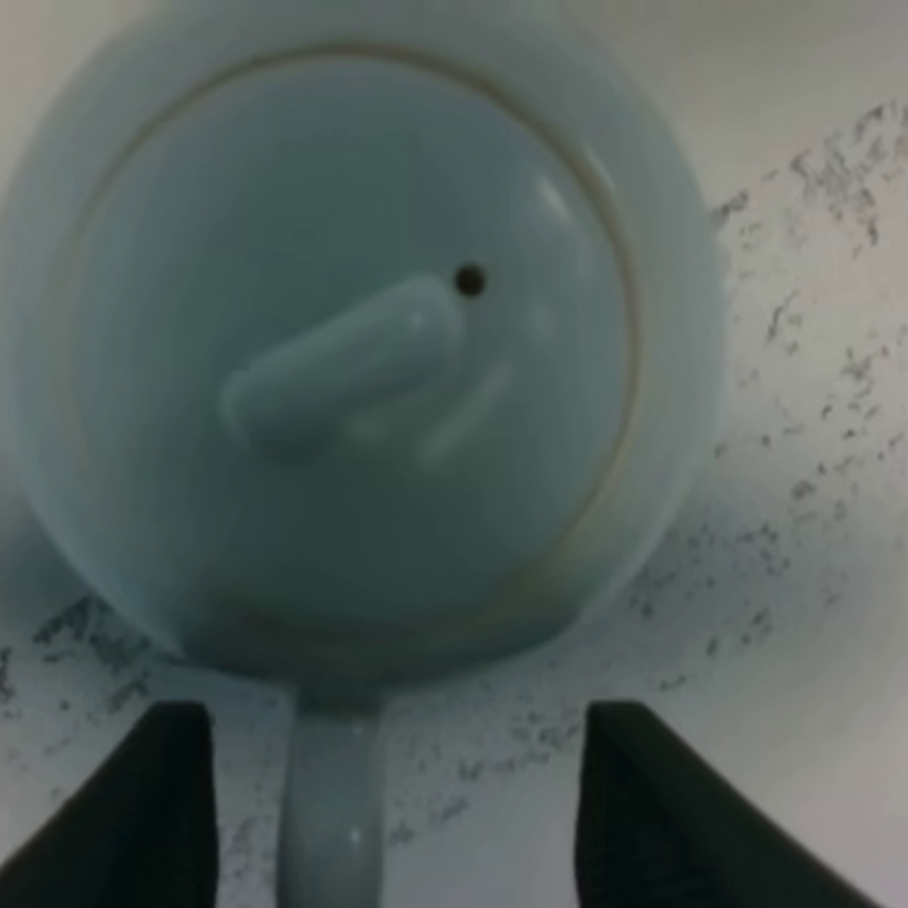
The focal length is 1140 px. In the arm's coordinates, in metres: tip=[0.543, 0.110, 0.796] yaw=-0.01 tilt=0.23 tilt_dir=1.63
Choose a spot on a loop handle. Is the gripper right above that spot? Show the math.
Loop handle: pixel (331, 816)
Going straight down, the gripper lands at: (404, 605)
Offset right in the picture ≈ -0.011 m
Offset up in the picture ≈ -0.033 m
Picture right, in the arm's axes = (cos(yaw), sin(yaw)) = (cos(-0.01), sin(-0.01)) = (1.000, -0.010)
Picture up, in the arm's axes = (-sin(yaw), cos(yaw)) = (0.010, 1.000)
Move = offset right × picture right + offset up × picture up = -0.011 × (1.000, -0.010) + (-0.033) × (0.010, 1.000) = (-0.011, -0.033) m
Goal = tip + move = (0.543, 0.110) + (-0.011, -0.033) = (0.532, 0.077) m
Distance to move = √((-0.011)² + (-0.033)²) = 0.035 m
Lined up (within 0.02 m)? 0.035 ≥ 0.02, so no
